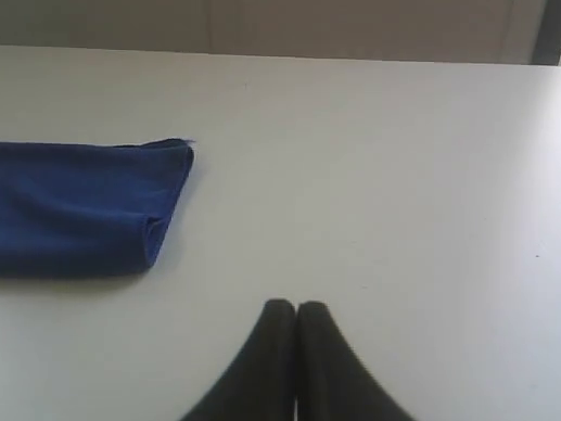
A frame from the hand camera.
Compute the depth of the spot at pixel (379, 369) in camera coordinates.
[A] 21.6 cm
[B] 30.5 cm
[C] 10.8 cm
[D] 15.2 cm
[B] 30.5 cm
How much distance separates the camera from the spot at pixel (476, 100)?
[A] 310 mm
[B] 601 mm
[B] 601 mm
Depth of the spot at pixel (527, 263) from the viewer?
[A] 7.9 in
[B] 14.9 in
[B] 14.9 in
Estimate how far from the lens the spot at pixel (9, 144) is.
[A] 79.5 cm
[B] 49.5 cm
[B] 49.5 cm
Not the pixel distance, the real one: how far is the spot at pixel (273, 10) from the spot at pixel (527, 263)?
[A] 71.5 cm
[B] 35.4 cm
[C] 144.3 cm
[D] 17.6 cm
[A] 71.5 cm
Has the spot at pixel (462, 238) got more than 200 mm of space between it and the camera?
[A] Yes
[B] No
[A] Yes
